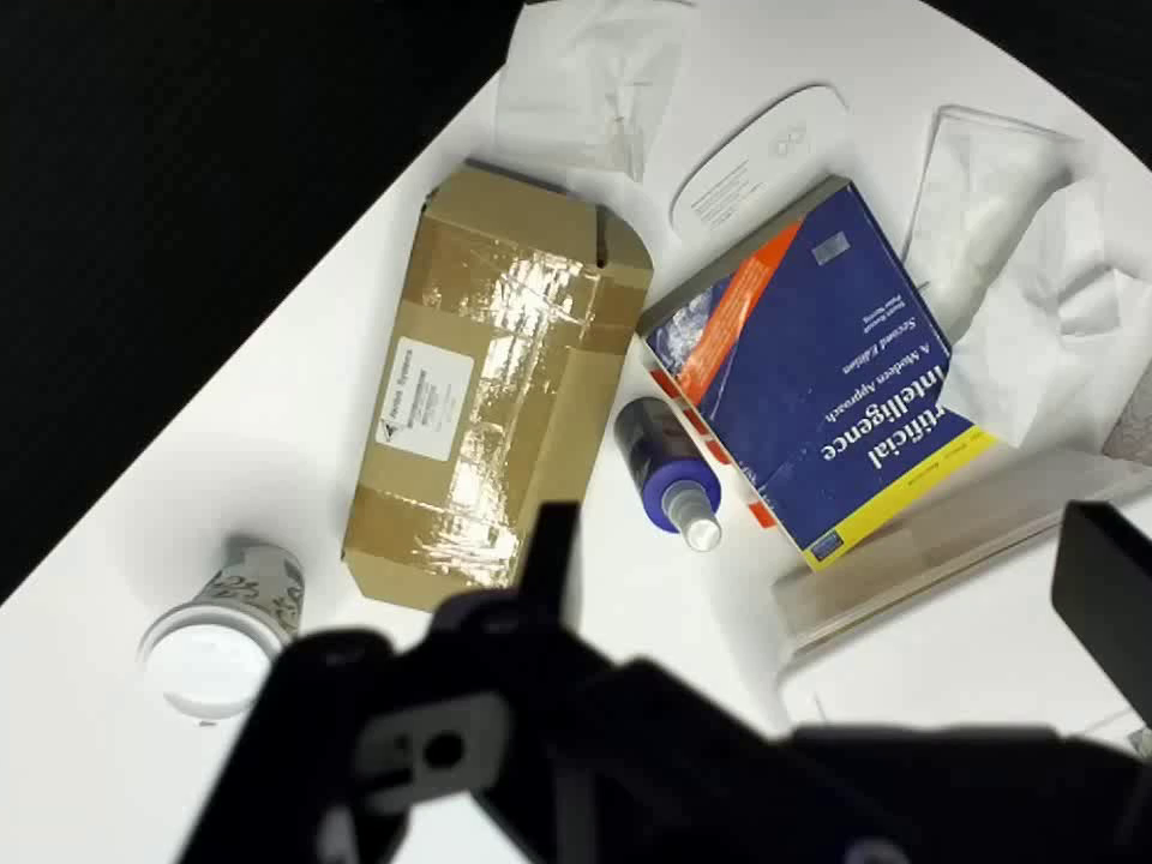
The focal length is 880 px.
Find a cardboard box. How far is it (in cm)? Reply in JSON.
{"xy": [528, 265], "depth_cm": 56.8}
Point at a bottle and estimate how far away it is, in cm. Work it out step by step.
Pixel: (672, 475)
Edge pixels: (641, 495), (700, 456)
Size in the image = √((700 − 641)² + (495 − 456)²) = 71 px
Real size ≈ 4.4 cm
Distance = focal length × real size / size in the image = 880 × 4.4 / 71 = 54.5 cm
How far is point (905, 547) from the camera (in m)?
0.717
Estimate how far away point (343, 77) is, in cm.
126.9
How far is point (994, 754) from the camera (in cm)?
9.3
